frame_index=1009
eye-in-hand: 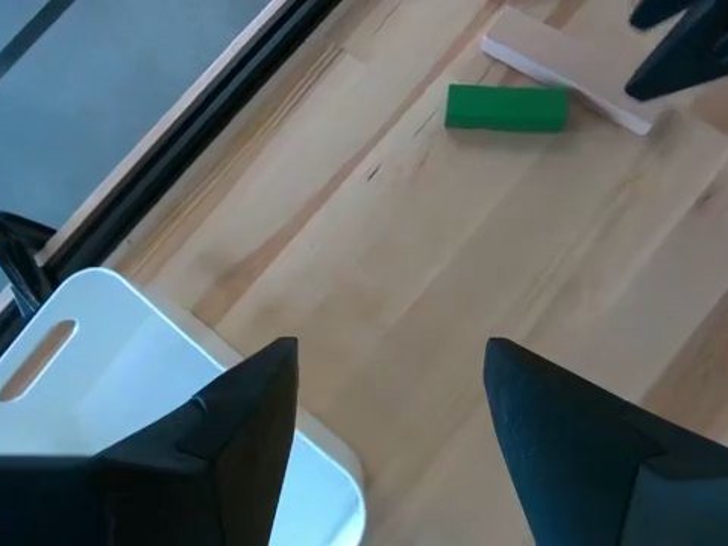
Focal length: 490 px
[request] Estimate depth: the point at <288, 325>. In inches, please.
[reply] 12 inches
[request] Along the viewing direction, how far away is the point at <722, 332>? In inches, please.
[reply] 11 inches
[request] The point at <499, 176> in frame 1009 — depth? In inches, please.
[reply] 13 inches
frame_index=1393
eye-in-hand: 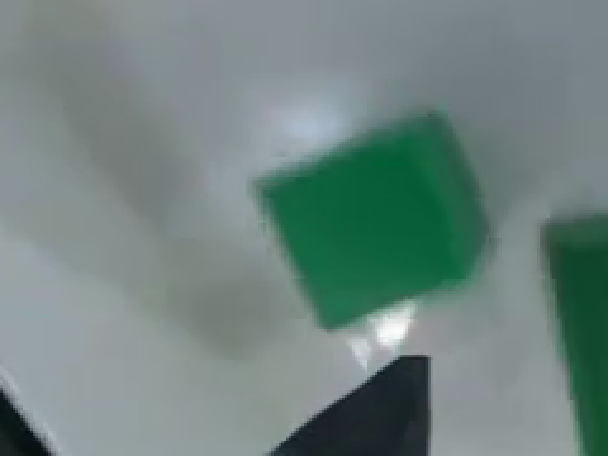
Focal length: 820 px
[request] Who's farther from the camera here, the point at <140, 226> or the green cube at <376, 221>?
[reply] the point at <140, 226>
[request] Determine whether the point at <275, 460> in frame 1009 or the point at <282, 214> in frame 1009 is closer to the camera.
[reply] the point at <275, 460> in frame 1009
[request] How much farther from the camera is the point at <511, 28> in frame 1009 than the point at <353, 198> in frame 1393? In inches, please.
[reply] 7 inches
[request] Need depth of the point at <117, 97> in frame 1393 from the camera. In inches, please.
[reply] 7 inches
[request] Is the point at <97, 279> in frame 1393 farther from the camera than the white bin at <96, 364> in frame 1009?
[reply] nope
